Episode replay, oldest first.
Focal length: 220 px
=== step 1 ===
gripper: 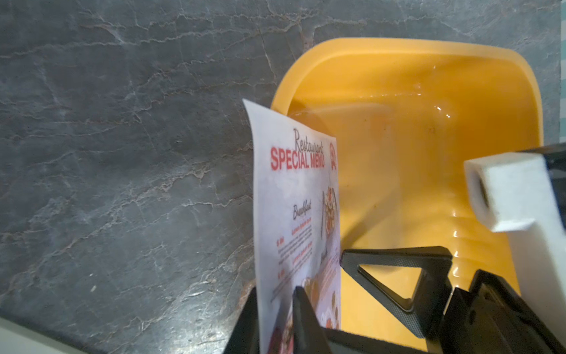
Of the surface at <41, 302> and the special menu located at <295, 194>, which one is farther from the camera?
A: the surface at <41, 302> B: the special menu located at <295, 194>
A
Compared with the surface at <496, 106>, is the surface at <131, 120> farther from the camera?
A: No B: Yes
A
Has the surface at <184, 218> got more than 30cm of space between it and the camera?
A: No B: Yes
A
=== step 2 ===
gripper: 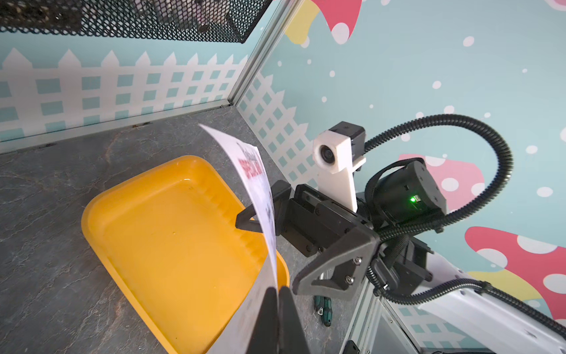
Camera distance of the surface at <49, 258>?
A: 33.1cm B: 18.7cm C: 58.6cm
A
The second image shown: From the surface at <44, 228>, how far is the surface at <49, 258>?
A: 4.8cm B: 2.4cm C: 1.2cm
A
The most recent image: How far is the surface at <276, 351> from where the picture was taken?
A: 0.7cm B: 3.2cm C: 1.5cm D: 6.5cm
D
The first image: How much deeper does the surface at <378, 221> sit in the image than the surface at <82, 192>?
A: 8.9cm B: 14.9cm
A
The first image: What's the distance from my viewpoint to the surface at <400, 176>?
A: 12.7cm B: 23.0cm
B
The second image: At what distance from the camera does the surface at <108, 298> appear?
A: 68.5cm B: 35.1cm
B
